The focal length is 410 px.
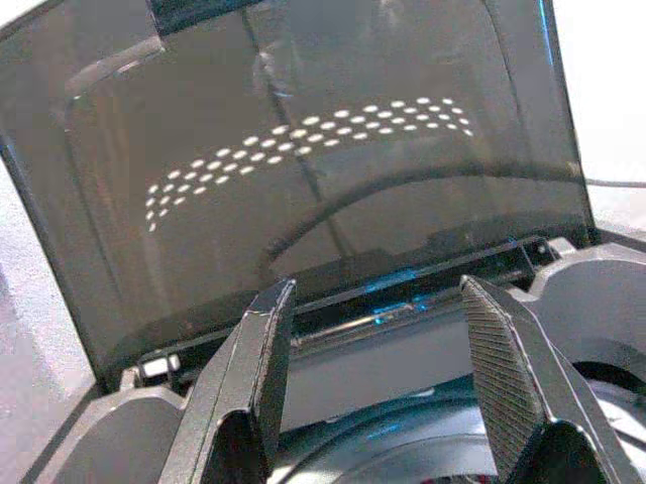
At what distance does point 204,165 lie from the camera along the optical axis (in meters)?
0.313

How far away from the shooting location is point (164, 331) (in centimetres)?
33.4

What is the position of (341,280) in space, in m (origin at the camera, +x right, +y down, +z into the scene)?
(0.012, 0.032, 0.340)

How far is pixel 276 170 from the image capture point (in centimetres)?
31.8

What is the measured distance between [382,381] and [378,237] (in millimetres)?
116

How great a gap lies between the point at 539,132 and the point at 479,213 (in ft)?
0.248

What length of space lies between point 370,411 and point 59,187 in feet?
1.076

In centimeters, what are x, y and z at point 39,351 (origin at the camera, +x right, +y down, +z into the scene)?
(-35.4, 13.5, 50.5)

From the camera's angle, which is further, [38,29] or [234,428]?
[38,29]

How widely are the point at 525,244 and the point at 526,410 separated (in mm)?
279

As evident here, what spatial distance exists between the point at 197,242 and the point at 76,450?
6.17 inches

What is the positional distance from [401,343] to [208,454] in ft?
0.899

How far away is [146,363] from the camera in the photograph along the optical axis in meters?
0.318

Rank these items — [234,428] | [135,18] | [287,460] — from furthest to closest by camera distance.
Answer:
[287,460]
[135,18]
[234,428]

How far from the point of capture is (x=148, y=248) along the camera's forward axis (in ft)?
1.058

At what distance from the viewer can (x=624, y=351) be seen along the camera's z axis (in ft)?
0.938

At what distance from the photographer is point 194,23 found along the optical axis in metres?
0.287

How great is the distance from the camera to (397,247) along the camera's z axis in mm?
337

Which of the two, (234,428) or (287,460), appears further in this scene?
(287,460)

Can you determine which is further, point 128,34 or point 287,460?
point 287,460

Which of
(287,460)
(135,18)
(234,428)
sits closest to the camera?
(234,428)

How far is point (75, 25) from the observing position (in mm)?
284

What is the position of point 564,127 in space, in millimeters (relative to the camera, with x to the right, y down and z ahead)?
(185, -89, 317)
